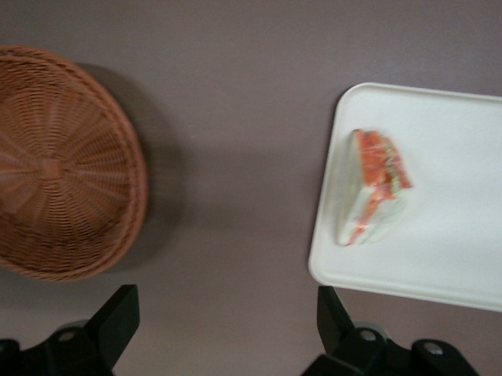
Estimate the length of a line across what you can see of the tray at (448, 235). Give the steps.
True size ≈ 27.2 cm
Opposite edges: (403, 296), (427, 89)
Size in pixels = √((427 - 403)² + (296 - 89)²) = 208 px
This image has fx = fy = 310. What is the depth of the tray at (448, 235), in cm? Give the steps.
Distance = focal length × true size / size in pixels = 310 × 27.2 / 208 = 40.5 cm
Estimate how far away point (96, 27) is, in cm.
37.3
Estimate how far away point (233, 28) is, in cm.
35.9
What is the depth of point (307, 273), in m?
0.429
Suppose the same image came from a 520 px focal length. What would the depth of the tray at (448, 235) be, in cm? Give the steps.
Distance = focal length × true size / size in pixels = 520 × 27.2 / 208 = 68.0 cm
